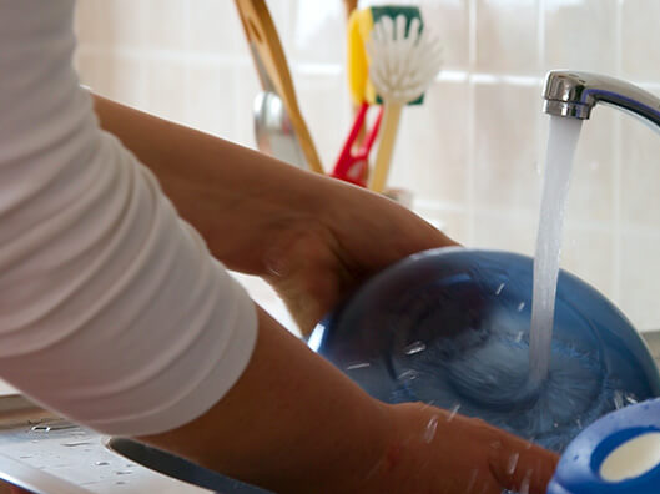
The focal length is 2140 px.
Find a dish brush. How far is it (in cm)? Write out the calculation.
Location: (398, 77)
Endpoints: (378, 191), (407, 18)
Size in pixels = sqrt((407 - 378)^2 + (191 - 18)^2) = 175 px
Actual size: about 14.8 cm
Depth = focal length * actual size / size in pixels = 2140 * 14.8 / 175 = 181.0 cm
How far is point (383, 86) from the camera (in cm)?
179.9
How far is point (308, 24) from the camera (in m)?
2.07
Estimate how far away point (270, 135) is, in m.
1.82
